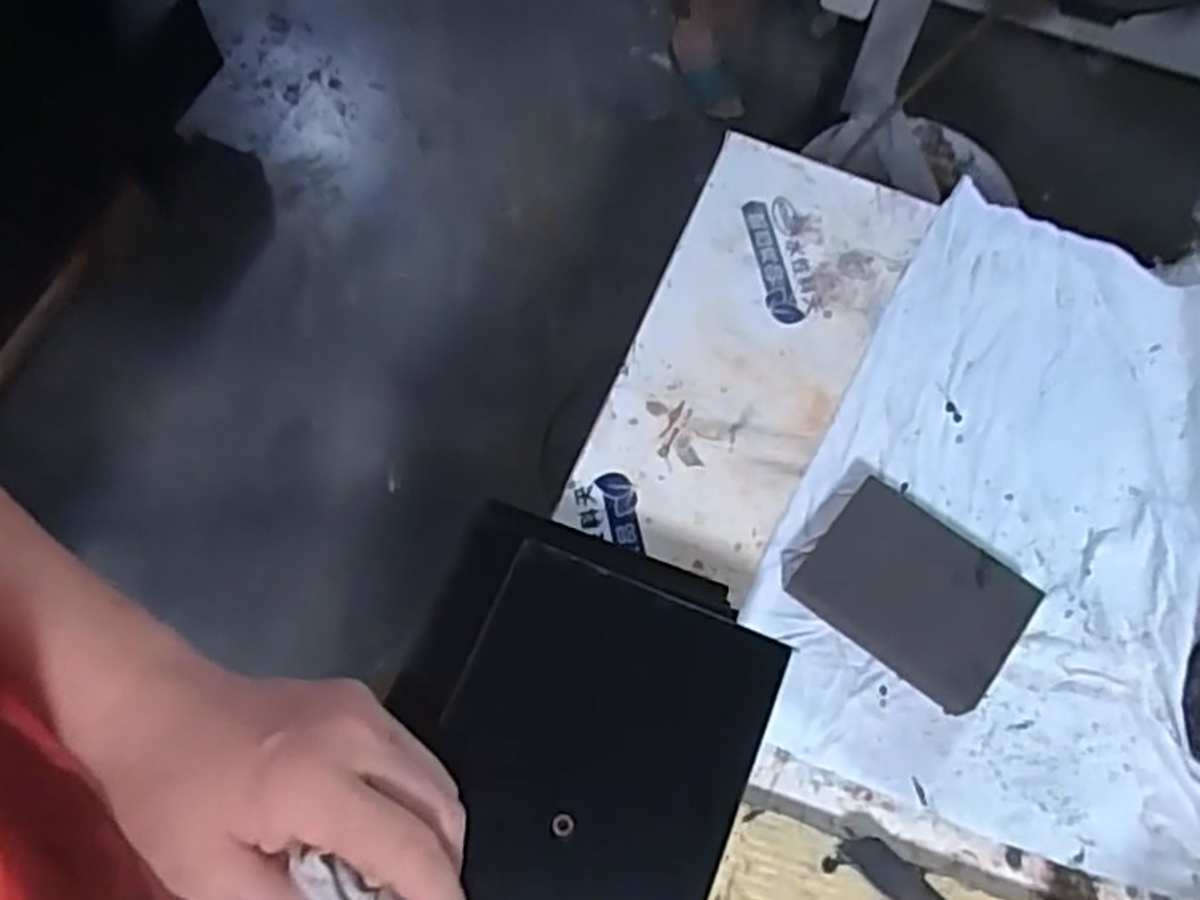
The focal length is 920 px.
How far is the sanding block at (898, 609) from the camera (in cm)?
44.5
